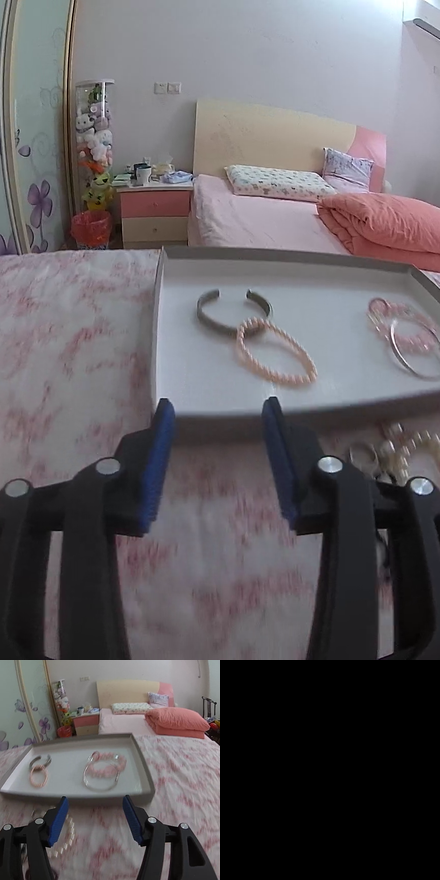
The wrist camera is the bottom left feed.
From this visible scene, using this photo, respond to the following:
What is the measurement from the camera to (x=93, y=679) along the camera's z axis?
5.293 feet

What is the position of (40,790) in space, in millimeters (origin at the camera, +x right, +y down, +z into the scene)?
(-144, 43, 211)

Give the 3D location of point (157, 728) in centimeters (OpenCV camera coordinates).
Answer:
(49.3, -41.6, 105.5)

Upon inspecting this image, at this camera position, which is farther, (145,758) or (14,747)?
(14,747)

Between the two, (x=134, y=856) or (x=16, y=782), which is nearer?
(x=134, y=856)

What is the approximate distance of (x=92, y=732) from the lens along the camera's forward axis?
6.366 ft

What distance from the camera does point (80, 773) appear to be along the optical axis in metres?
0.24

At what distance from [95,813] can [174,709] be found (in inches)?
52.56

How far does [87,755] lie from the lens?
29.5 centimetres

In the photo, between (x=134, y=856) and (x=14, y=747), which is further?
(x=14, y=747)

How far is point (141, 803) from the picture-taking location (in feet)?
0.57

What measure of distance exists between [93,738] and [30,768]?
0.657 feet

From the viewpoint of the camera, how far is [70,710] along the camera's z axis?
1.95 metres

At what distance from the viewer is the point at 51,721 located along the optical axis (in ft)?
5.89

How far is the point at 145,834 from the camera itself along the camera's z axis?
0.07m

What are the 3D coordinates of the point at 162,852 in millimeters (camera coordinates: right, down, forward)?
(30, 44, 47)

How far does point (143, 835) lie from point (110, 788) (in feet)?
0.48

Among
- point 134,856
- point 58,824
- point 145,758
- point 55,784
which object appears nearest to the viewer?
point 58,824

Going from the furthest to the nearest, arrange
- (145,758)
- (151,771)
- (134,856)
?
(145,758) > (151,771) > (134,856)

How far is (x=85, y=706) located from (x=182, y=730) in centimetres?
170.0

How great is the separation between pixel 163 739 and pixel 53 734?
2051mm

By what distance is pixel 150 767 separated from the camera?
0.818 feet

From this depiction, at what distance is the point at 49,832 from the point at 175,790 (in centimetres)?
21.4
